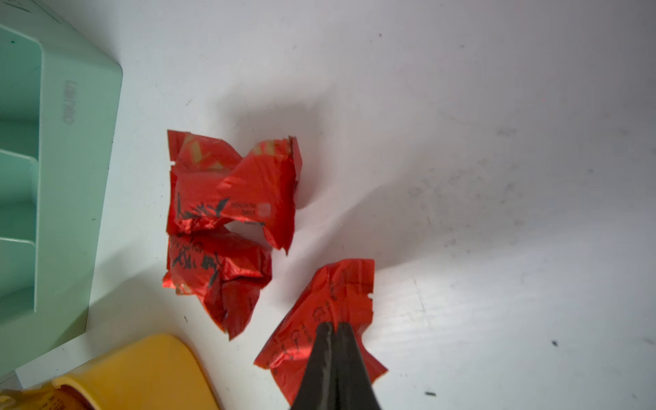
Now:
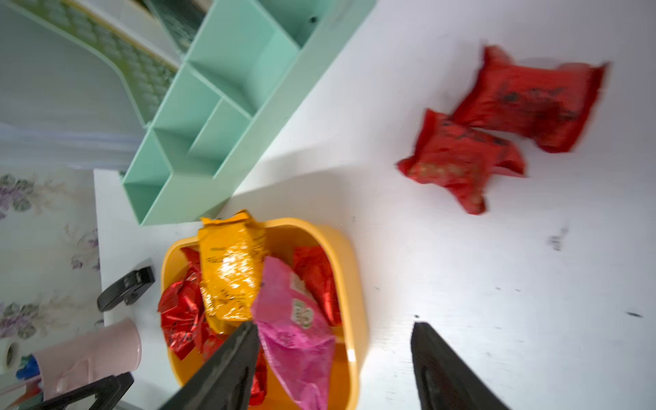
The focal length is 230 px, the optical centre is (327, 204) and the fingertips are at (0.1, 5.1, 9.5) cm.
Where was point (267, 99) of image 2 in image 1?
[37, 221]
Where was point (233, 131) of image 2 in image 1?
[25, 259]
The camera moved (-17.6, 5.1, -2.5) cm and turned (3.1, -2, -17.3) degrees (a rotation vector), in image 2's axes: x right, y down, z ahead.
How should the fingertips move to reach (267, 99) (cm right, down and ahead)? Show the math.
Same point in image 1: (37, 221)
Lens distortion: small
With the camera's turn undone = (37, 221) rotated by (-3.1, 2, 17.3) degrees = (64, 150)
Parallax in x = 64 − 267 = -203 px
Pixels from centre = 64 − 327 = -263 px
Depth = (focal length × move right − pixels from centre × move ahead) / parallax = (230 × (-17.6) − (-263) × (-2.5)) / (-203) = (-4048 − 657.5) / (-203) = -4705.5 / (-203) = 23.2 cm
Right of the camera ≈ -6.0 cm
Down from the camera ≈ -9.9 cm
Offset = (right, down, depth) − fingertips = (-6.0, -9.9, 23.2) − (0.1, 5.1, 9.5) = (-6.1, -15.0, 13.7) cm
Between the fingers? no
